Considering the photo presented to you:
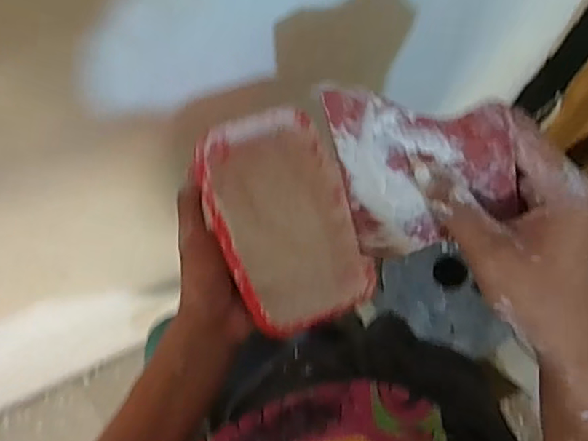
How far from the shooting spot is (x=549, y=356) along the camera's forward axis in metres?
0.297

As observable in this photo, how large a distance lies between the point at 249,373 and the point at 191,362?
0.522 feet

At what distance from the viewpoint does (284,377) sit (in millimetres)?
550

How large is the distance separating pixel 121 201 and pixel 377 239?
0.356 meters

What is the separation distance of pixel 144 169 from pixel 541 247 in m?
0.368

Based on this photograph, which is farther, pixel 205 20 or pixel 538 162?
pixel 205 20

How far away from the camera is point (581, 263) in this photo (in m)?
0.282

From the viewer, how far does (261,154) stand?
18.45 inches

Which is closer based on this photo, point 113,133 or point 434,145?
point 434,145

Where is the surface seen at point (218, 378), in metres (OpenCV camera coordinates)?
(-0.060, 0.125, 0.430)

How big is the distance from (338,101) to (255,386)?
338 mm

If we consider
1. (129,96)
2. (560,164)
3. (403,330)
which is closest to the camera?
(560,164)

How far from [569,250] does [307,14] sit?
24.7cm

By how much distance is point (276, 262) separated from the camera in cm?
45.7

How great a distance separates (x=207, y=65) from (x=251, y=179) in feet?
0.341

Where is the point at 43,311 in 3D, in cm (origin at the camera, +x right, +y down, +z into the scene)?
(-97.6, 35.3, 211.6)

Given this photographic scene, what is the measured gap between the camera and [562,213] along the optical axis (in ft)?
0.905

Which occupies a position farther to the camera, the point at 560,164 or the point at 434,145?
the point at 434,145

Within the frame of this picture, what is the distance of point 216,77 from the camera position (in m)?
0.430

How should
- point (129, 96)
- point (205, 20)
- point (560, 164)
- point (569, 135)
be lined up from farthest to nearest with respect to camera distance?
point (569, 135) > point (129, 96) > point (205, 20) > point (560, 164)

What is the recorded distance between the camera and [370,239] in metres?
0.374

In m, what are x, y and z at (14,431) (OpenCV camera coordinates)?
(-1.003, 0.758, 1.947)

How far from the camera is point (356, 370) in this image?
0.492 m
